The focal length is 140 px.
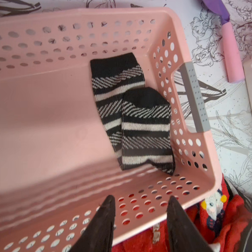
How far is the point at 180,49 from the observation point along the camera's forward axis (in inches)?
6.27

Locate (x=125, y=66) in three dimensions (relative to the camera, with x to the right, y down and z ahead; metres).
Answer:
(0.001, -0.084, 0.213)

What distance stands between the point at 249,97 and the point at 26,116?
38.9cm

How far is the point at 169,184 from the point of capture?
191 mm

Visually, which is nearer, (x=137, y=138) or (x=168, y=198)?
(x=168, y=198)

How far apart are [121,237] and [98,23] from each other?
0.21 metres

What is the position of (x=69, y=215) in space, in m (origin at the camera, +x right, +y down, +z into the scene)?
(-0.071, 0.109, 0.195)

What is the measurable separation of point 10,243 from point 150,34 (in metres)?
0.29

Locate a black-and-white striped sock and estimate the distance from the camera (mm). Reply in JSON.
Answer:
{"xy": [134, 113], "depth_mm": 216}

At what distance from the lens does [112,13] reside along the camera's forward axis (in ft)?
0.50

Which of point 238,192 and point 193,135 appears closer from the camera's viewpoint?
point 193,135

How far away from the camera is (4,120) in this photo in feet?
0.68

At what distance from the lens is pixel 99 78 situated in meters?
0.21

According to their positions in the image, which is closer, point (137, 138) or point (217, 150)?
point (137, 138)

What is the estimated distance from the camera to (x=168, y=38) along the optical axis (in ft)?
0.57

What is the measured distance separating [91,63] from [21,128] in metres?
0.13

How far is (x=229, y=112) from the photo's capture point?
0.837ft

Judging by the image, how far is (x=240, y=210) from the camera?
0.21 m
